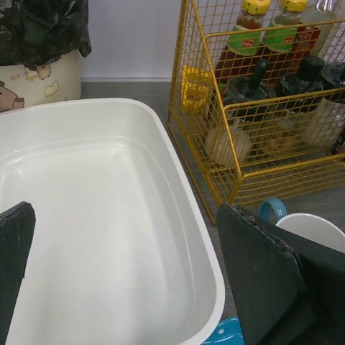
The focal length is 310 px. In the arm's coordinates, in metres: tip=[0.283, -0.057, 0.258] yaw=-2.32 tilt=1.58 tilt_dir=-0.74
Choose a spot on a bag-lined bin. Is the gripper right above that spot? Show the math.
Bag-lined bin: at (11, 90)
Going straight down, the gripper lands at: (128, 336)
Error right in the picture: about -0.167 m
Error up in the picture: about 0.282 m
Picture right, in the arm's axes = (cos(yaw), sin(yaw)) = (cos(-2.32), sin(-2.32)) = (-0.681, -0.732)
Picture up, in the arm's axes = (-sin(yaw), cos(yaw)) = (0.732, -0.681)
Move = error right * picture right + error up * picture up = -0.167 * (-0.681, -0.732) + 0.282 * (0.732, -0.681) = (0.320, -0.070) m
New position = tip + move = (0.283, -0.057) + (0.320, -0.070) = (0.603, -0.127) m
Length of the move = sqrt(0.320^2 + (-0.070)^2) = 0.328 m
Lined up (within 0.02 m)? 0.328 >= 0.02, so no
